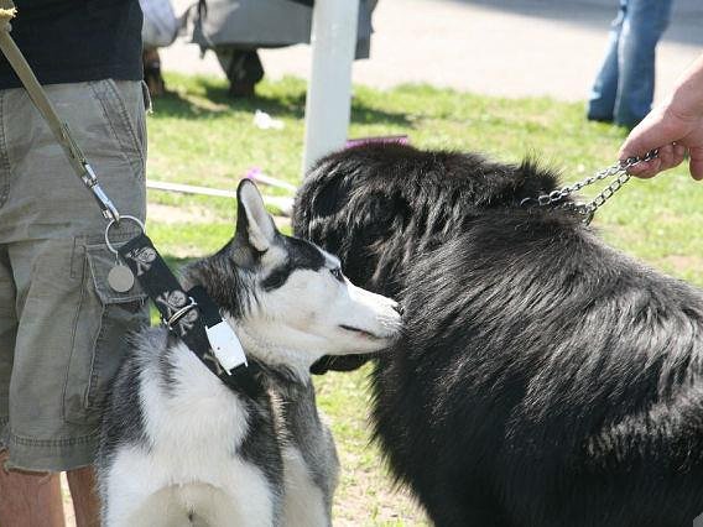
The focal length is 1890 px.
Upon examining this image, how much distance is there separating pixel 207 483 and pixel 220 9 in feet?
37.5

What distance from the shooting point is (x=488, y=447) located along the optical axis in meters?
4.87

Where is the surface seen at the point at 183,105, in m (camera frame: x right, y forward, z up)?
(-1.44, 16.27, 1.36)

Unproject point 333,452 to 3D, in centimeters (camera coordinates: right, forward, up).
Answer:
(-5, 557, -56)

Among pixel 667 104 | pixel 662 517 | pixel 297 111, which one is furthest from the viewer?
pixel 297 111

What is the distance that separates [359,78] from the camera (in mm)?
18986

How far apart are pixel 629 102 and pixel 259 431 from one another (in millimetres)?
11613

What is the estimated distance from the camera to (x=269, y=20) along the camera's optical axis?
51.8ft

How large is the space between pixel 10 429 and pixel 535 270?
4.82 ft

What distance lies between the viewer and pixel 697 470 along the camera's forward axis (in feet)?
14.1

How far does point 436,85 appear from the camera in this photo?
18.9 metres

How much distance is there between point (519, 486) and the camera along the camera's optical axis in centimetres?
473

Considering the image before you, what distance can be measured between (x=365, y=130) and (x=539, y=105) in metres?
3.02

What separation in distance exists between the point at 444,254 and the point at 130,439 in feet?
3.47

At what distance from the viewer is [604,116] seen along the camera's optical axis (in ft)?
55.3

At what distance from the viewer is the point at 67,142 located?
4.60m

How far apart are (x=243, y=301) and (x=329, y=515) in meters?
0.77

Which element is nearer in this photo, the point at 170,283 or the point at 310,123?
the point at 170,283

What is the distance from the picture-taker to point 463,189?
213 inches

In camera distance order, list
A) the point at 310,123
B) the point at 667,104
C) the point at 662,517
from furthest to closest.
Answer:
the point at 310,123, the point at 667,104, the point at 662,517

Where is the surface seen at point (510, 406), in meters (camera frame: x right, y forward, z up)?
(0.41, 4.83, -0.36)

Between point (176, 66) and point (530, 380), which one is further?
point (176, 66)
